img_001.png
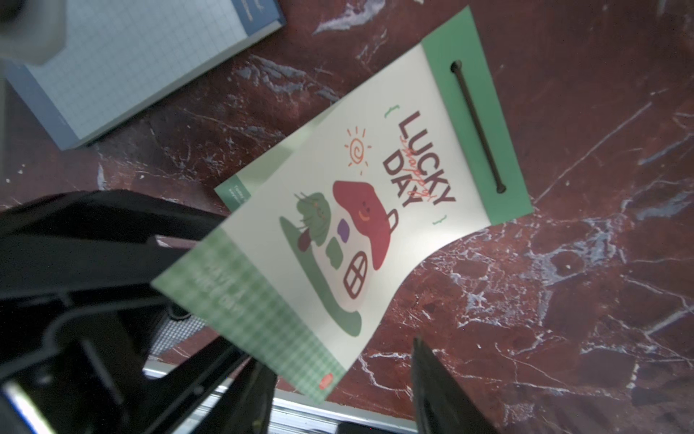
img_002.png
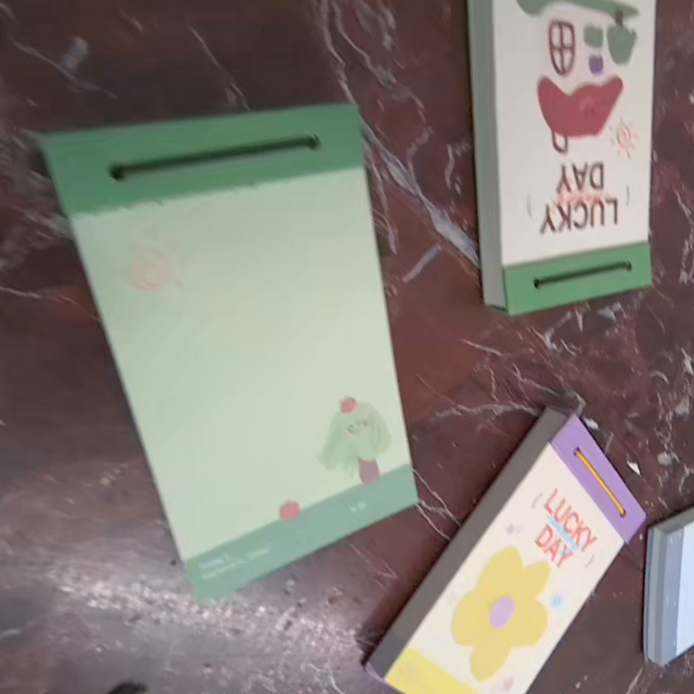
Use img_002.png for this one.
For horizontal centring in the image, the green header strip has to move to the right.
